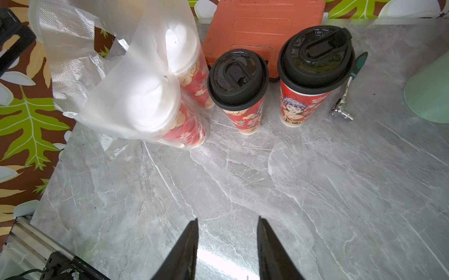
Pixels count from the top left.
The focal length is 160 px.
sideways move needed to align with the orange case @ 265,24? A rough figure will do. Right by 96 mm.
Relative to the gripper, is the loaded bag @ 73,67 on the left? Answer yes or no. Yes.
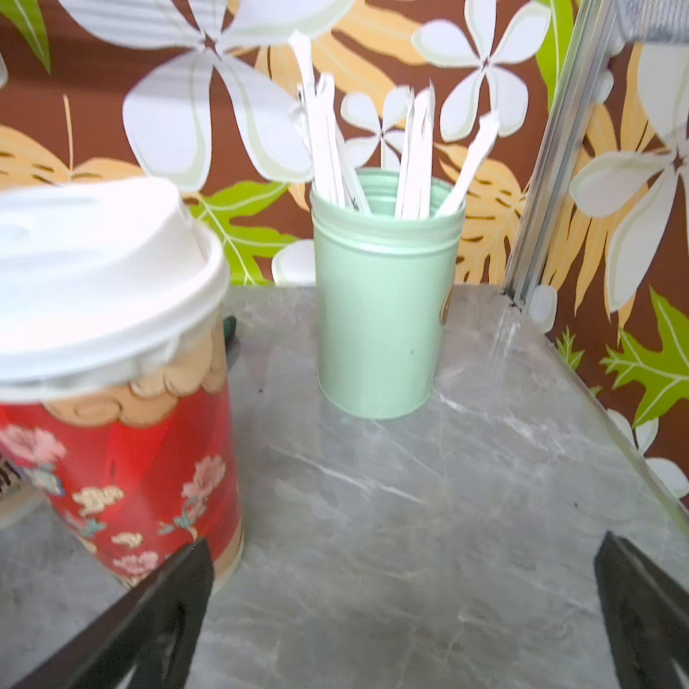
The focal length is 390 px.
sideways move needed to align with the white-lidded cup @ 84,370? A rough figure will do. Left by 83 mm.
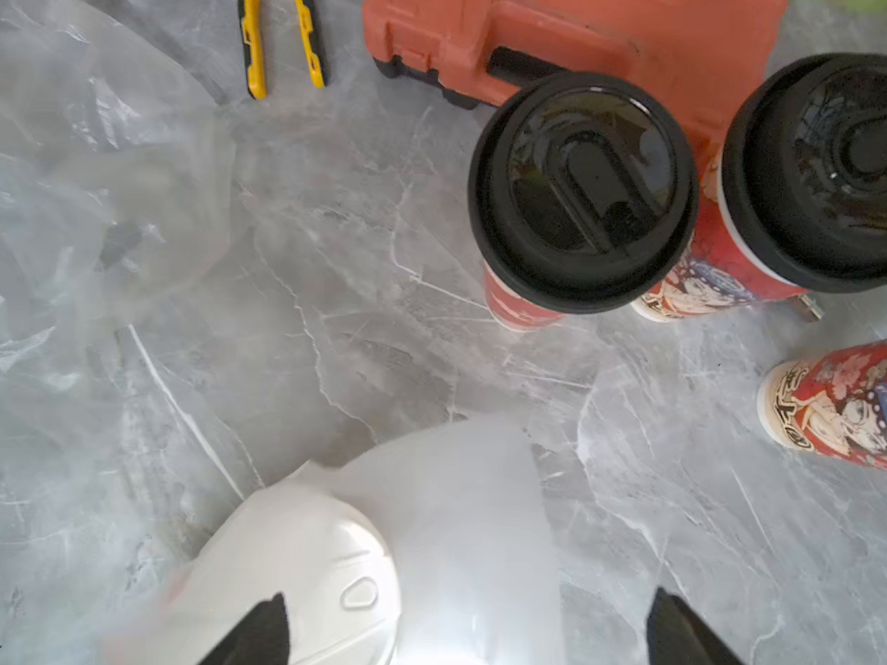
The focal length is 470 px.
sideways move needed to align with the red tool case @ 573,5? A rough figure will do. Right by 73 mm.
